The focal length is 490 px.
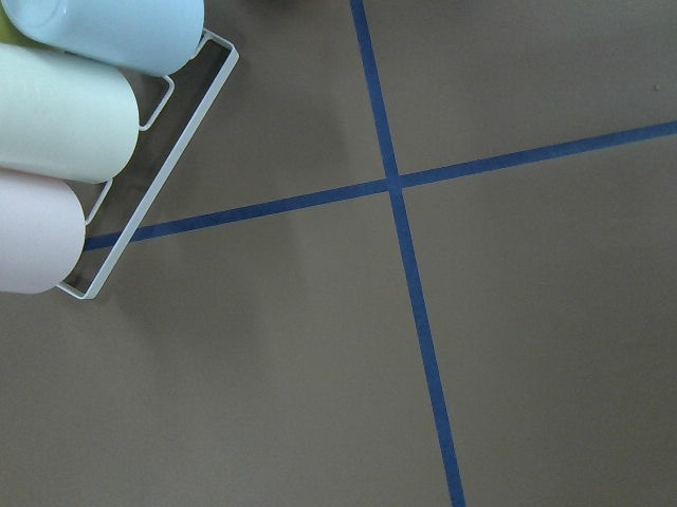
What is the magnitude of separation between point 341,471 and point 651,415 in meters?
0.226

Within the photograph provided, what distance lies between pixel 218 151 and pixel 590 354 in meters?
0.315

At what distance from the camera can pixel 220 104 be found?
0.383 metres

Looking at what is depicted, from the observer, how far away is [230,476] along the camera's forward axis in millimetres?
365

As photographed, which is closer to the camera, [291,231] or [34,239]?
[34,239]

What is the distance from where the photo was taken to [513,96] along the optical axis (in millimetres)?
370

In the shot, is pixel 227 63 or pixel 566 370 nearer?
pixel 566 370

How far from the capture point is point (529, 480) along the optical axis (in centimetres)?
35.2

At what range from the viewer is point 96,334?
37.8cm

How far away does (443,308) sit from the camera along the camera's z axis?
36.3 cm

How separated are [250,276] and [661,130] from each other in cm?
32.5

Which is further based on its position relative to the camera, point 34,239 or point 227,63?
point 227,63

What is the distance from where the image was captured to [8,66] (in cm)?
23.5

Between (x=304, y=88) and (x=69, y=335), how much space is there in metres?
0.263

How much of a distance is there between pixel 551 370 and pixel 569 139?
171mm

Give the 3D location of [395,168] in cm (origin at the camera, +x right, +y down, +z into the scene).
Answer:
(4.2, -6.7, 37.2)

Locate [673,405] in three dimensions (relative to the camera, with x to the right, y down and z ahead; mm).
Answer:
(239, 106, 349)

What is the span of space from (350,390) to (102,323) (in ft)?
0.646

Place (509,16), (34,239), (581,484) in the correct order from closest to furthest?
(34,239) < (581,484) < (509,16)

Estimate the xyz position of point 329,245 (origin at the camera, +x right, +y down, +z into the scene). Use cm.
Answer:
(-0.7, -0.8, 37.1)

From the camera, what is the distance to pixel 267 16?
0.386m

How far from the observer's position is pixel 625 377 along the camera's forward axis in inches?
13.87

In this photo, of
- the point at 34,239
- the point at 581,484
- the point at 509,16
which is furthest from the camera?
the point at 509,16
